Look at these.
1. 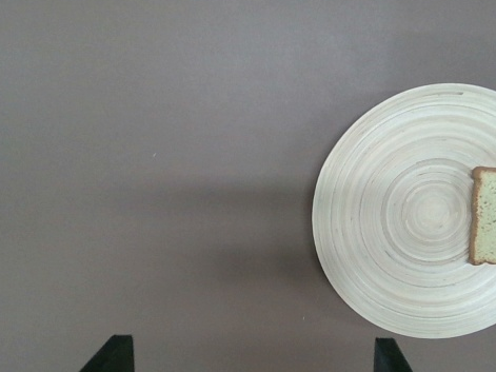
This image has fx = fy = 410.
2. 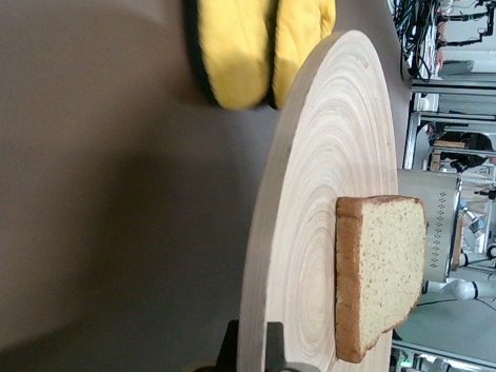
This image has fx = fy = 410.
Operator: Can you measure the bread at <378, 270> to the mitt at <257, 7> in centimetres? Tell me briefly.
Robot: It's about 19.5cm.
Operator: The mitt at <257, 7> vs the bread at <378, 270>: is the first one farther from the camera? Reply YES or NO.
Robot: NO.
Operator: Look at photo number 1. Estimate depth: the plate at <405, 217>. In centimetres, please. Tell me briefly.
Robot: Estimated at 48.1cm.
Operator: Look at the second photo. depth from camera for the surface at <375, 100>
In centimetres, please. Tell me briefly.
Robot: The camera is 27.7cm from the surface at <375, 100>.
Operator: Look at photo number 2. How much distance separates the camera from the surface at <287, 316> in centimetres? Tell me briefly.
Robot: 19.7cm.
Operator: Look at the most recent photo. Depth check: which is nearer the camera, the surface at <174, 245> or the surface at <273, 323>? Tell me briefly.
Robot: It's the surface at <273, 323>.
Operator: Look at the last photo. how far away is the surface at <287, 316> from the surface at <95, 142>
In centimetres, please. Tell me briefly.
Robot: Approximately 11.8cm.
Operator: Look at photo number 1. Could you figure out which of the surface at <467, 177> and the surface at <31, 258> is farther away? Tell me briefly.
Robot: The surface at <31, 258> is the more distant one.
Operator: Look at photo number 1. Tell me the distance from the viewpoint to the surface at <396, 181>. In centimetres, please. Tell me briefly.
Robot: Around 47.3cm.
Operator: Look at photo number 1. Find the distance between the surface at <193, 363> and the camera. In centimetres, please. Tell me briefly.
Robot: Close to 54.8cm.
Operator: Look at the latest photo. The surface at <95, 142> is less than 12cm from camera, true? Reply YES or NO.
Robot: NO.
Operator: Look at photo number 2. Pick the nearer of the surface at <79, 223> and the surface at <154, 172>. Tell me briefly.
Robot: It's the surface at <79, 223>.
